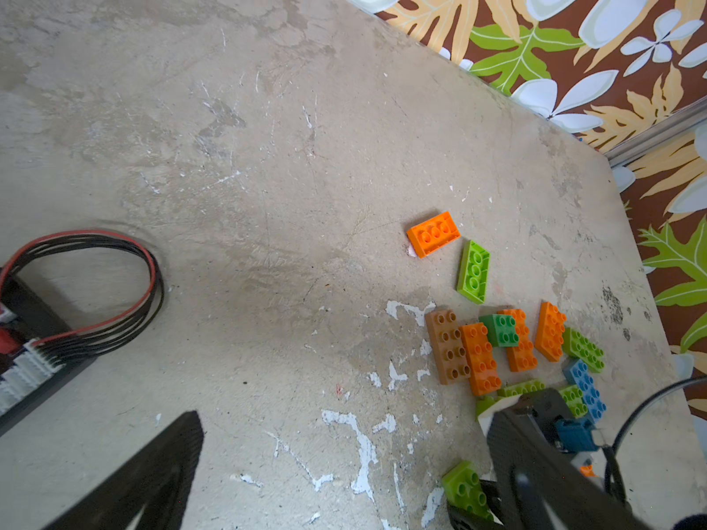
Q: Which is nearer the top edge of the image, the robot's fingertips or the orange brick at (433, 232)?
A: the orange brick at (433, 232)
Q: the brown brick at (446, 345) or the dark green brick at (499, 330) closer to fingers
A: brown brick
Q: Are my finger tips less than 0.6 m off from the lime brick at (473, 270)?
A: yes
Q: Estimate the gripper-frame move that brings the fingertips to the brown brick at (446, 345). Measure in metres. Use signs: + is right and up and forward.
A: (0.095, -0.112, 0.161)
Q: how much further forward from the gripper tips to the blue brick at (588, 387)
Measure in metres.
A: 0.199
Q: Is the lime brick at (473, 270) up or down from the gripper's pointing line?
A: down
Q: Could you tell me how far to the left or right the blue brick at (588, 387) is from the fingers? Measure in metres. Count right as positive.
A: 0.296
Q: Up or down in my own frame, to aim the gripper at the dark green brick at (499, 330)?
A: down
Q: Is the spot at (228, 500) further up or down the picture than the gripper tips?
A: down
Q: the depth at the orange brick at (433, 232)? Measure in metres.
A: 0.330
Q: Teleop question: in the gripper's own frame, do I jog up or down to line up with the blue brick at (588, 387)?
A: down
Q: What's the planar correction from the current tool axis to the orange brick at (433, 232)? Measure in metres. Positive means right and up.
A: (0.094, -0.036)
